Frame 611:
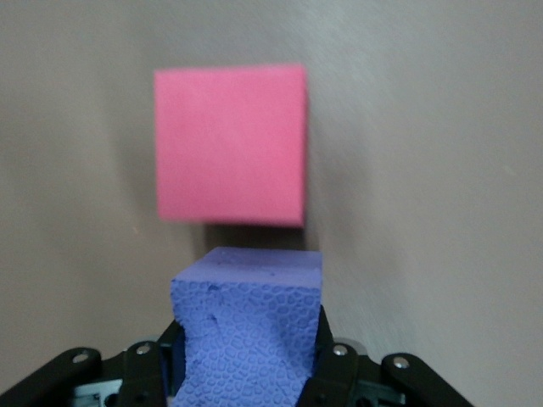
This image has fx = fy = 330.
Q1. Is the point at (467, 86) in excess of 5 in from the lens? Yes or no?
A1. yes

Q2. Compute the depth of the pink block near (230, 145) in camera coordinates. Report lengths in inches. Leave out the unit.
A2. 5.1

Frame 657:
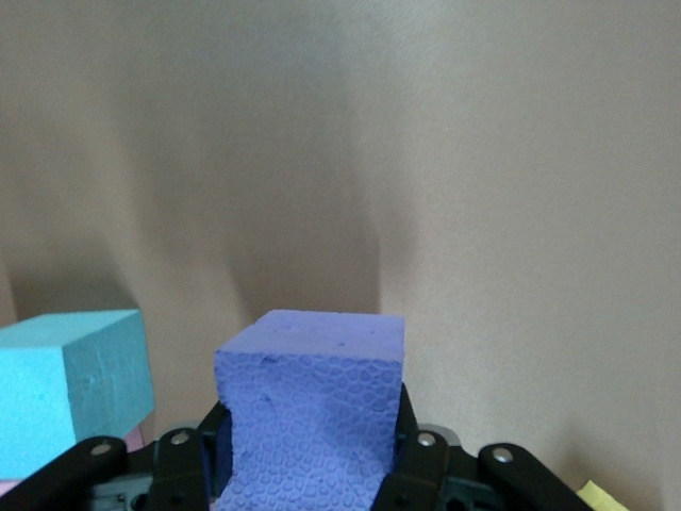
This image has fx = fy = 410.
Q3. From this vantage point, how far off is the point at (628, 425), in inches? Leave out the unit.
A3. 8.7

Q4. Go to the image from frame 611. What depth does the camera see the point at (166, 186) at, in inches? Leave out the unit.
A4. 5.3

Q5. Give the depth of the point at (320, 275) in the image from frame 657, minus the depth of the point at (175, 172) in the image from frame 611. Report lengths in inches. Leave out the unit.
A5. 3.4

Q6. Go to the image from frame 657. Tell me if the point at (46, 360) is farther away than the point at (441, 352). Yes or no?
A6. no

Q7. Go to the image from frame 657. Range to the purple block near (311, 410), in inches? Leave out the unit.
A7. 5.0

